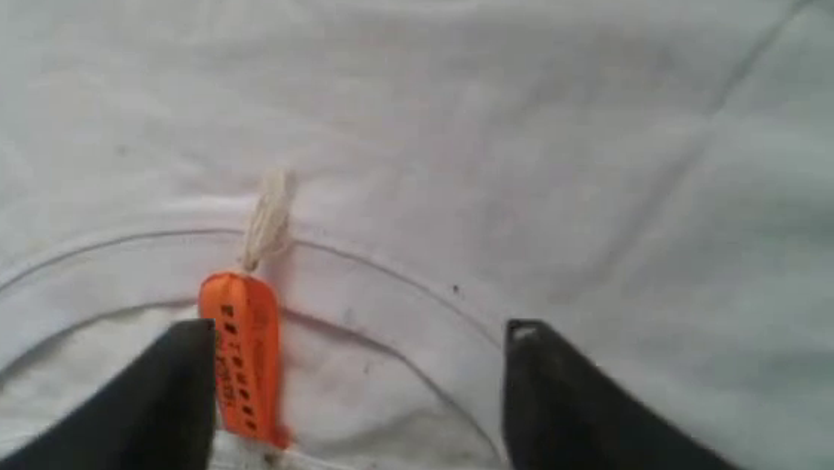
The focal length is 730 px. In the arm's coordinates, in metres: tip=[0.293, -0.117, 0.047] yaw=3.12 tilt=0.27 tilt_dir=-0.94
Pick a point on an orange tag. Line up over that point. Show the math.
Orange tag: pixel (237, 301)
Where the gripper would land: (403, 272)
Error right in the image ≈ -0.035 m
Error up in the image ≈ -0.003 m
Image right, in the arm's axes = (cos(yaw), sin(yaw)) = (cos(3.12), sin(3.12)) = (-1.000, 0.022)
Image up, in the arm's axes = (-sin(yaw), cos(yaw)) = (-0.022, -1.000)
Move = error right × image right + error up × image up = -0.035 × (-1.000, 0.022) + (-0.003) × (-0.022, -1.000) = (0.035, 0.002) m
New position = tip + move = (0.293, -0.117) + (0.035, 0.002) = (0.328, -0.115) m
Distance to move = √(0.035² + 0.002²) = 0.035 m
Lined up to begin with (within 0.02 m)? 0.035 ≥ 0.02, so no
